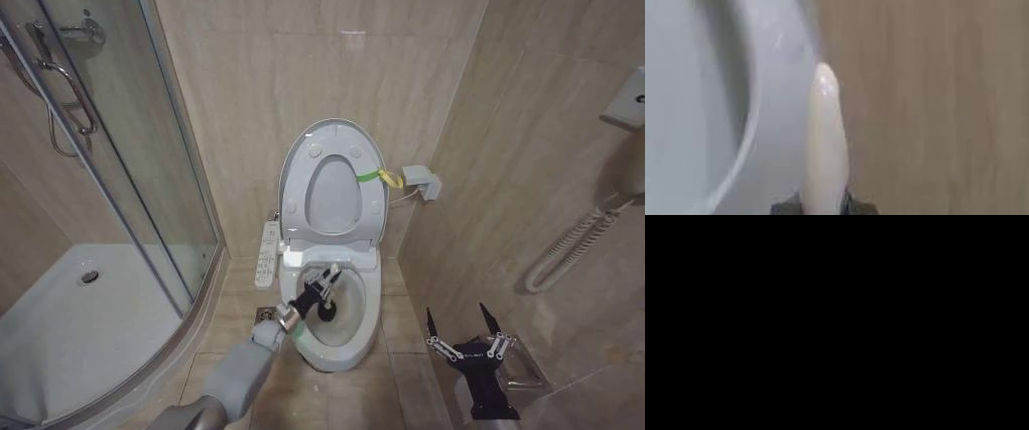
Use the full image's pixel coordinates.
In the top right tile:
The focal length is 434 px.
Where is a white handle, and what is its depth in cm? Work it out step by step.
Position in the image: (825, 134)
Opposite edges: (805, 163), (848, 167)
Apparent size = √((848 - 805)² + (167 - 163)²) = 43 px
Actual size ≈ 1.9 cm
Distance = focal length · actual size / apparent size = 434 · 1.9 / 43 = 19.2 cm
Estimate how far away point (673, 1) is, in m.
0.418
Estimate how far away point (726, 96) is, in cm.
42.9
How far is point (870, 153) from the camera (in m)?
0.748
